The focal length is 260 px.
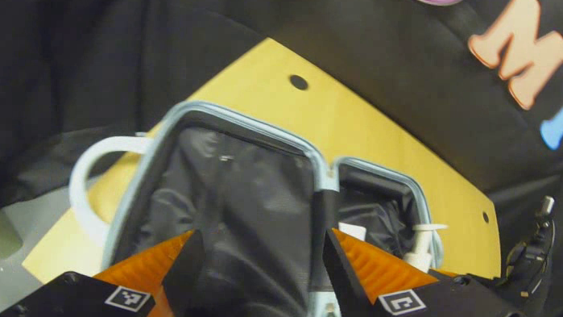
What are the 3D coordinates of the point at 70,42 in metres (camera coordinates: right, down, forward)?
(-0.556, -0.323, 0.438)

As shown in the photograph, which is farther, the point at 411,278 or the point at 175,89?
the point at 175,89

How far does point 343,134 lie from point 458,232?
0.478 meters

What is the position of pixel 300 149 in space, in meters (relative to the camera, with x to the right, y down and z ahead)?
(0.029, -0.015, 0.382)

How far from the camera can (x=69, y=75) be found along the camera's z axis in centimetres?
51.3

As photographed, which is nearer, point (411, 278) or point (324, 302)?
point (411, 278)

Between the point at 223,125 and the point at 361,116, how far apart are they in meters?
0.422

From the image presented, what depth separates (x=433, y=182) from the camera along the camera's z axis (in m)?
0.645

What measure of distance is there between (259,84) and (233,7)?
29.1cm

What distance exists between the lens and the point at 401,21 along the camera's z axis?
1.549 feet

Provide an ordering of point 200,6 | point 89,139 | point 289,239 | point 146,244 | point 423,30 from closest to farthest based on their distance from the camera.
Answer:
point 146,244 → point 289,239 → point 423,30 → point 200,6 → point 89,139

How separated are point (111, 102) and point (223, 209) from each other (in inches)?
28.02

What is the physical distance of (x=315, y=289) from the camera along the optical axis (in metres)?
0.277

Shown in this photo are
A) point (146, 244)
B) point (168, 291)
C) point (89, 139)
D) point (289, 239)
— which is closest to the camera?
point (168, 291)

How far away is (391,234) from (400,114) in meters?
0.406

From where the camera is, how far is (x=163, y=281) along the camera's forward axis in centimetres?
8.7

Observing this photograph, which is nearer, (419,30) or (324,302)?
(324,302)

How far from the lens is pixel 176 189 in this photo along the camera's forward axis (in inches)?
11.78

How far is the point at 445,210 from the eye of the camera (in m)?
0.600

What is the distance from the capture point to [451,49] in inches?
18.62

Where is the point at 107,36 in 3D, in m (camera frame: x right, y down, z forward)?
(-0.492, -0.372, 0.525)

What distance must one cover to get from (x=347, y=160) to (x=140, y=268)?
357mm

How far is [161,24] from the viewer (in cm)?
62.2
